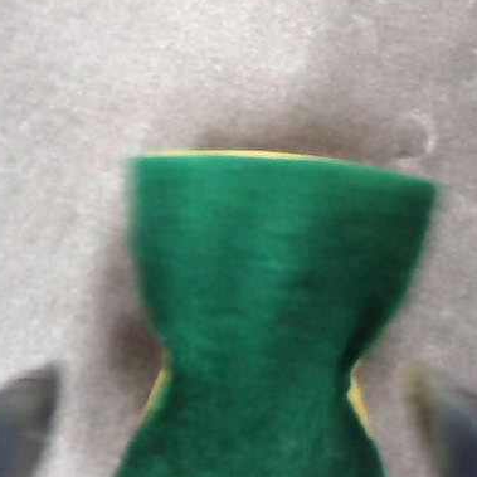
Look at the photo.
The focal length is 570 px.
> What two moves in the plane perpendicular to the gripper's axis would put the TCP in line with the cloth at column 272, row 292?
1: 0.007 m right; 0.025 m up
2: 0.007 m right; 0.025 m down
1: 0.007 m right; 0.025 m up
